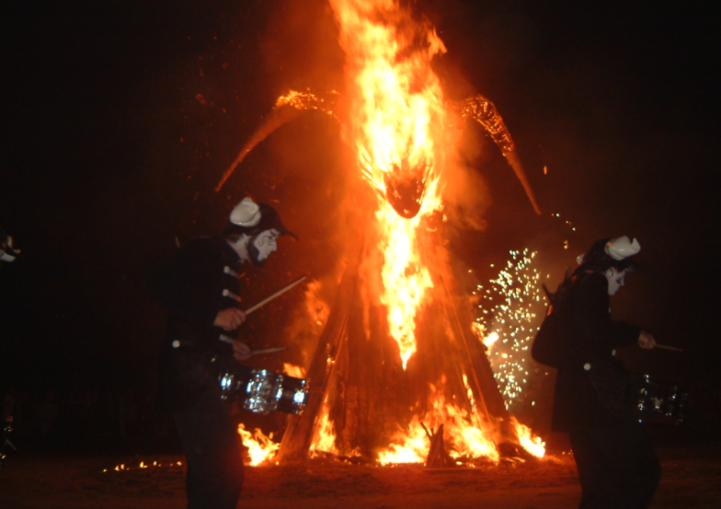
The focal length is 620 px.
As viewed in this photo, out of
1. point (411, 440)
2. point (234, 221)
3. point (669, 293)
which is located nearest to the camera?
point (234, 221)

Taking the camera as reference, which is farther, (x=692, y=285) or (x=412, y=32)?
(x=692, y=285)

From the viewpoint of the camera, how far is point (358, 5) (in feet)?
30.5

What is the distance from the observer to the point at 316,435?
8617mm

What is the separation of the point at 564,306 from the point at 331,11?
23.6ft

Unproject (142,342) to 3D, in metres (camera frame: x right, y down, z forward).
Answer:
(-7.56, 3.05, 21.58)

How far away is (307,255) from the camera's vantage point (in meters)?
11.5

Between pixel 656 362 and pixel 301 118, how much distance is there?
1565 cm

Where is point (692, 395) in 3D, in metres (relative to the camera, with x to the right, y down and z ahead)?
(8.97, 3.81, 16.88)

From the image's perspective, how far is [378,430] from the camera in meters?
8.70

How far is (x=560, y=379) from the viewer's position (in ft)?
11.8

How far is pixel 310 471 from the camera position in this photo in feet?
25.1

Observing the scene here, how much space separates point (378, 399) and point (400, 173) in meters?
3.24

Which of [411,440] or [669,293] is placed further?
[669,293]

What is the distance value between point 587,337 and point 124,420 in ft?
46.0

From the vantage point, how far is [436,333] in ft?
29.9

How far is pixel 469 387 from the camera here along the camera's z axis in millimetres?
8922

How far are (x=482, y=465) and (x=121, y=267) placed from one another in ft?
47.0

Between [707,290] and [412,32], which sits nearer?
[412,32]

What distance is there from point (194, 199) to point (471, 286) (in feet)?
22.2

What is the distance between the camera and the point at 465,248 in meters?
10.2

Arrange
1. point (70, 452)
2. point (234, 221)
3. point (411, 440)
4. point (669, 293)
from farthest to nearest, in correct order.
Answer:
1. point (669, 293)
2. point (70, 452)
3. point (411, 440)
4. point (234, 221)

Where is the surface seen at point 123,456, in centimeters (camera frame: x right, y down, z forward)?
(-386, 328, 1016)
